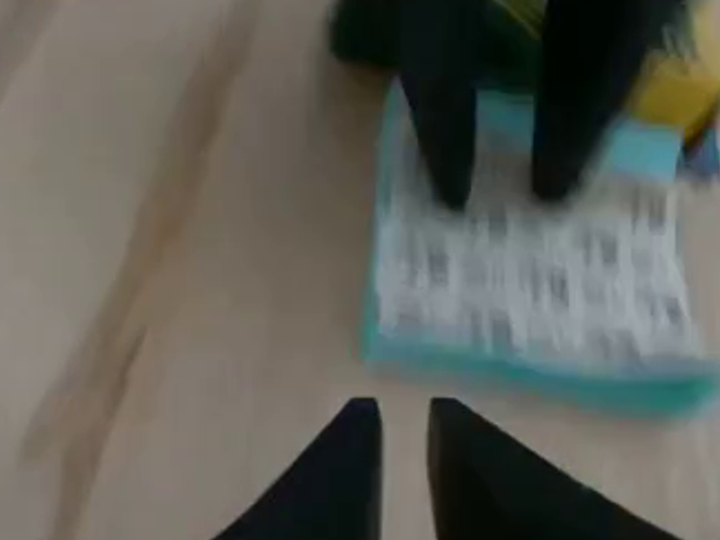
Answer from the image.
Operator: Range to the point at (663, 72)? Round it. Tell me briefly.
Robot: The camera depth at the point at (663, 72) is 7 inches.
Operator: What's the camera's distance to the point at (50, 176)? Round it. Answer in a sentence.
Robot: From where the picture was taken, the point at (50, 176) is about 6 inches away.
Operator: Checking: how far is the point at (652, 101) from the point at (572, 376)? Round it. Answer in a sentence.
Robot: distance from the point at (652, 101) to the point at (572, 376) is roughly 3 inches
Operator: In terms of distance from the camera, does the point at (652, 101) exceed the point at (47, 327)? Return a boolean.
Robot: true
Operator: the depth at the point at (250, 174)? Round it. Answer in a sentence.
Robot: The point at (250, 174) appears at a camera distance of 6 inches.
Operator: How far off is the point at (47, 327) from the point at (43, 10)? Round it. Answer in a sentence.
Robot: The real-world distance between the point at (43, 10) and the point at (47, 327) is approximately 3 inches.
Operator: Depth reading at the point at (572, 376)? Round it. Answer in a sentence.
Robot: By my estimate, the point at (572, 376) is 6 inches from the camera.
